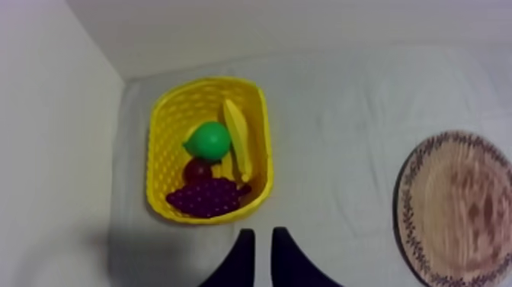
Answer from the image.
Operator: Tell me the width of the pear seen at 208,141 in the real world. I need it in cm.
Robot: 7.2 cm
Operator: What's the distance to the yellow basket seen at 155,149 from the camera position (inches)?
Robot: 18.4 in
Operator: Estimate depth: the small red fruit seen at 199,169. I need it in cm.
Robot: 49.2 cm
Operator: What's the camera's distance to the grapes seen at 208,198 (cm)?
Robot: 45.0 cm
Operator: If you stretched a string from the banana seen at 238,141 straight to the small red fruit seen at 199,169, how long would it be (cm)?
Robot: 8.2 cm
